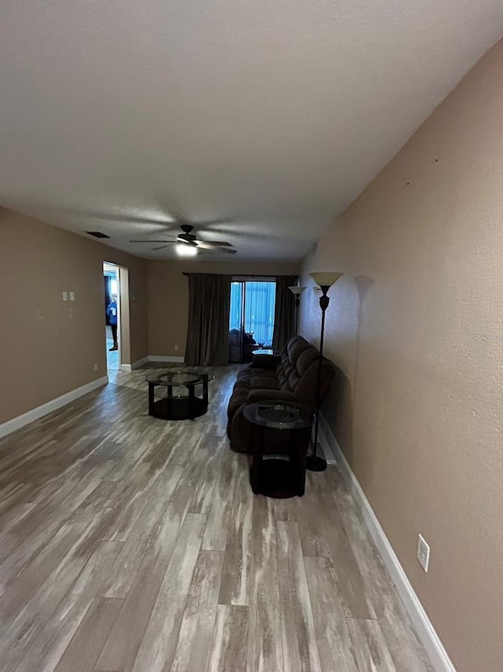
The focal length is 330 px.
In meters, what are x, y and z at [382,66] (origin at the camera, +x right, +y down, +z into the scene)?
(0.49, -1.01, 1.26)

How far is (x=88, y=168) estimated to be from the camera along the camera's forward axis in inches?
89.2

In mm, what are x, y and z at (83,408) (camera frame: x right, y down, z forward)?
(-2232, 966, 4353)

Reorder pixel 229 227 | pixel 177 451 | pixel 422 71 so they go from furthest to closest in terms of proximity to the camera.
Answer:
pixel 229 227 → pixel 177 451 → pixel 422 71

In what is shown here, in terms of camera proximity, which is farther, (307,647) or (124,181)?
(124,181)

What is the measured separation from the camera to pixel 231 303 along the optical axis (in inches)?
295

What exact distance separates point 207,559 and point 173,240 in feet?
13.7

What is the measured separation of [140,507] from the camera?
2.31 meters

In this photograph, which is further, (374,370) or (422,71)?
(374,370)

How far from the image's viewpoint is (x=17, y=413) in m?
3.60

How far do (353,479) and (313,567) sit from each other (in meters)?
0.85

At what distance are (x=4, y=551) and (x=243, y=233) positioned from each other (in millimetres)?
3786

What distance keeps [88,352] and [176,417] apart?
6.79 feet

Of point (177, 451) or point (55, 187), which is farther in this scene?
point (177, 451)

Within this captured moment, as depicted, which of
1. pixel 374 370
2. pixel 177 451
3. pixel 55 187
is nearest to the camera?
pixel 374 370

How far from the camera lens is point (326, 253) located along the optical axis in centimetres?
416

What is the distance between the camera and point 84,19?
106cm

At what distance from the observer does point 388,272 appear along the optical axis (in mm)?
2049

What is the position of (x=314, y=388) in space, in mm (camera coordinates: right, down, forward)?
(586, 487, 3087)

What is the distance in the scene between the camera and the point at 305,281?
6.25m

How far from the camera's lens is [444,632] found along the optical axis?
1.31m

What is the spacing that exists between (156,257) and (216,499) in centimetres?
555

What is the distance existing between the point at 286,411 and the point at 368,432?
0.68 meters
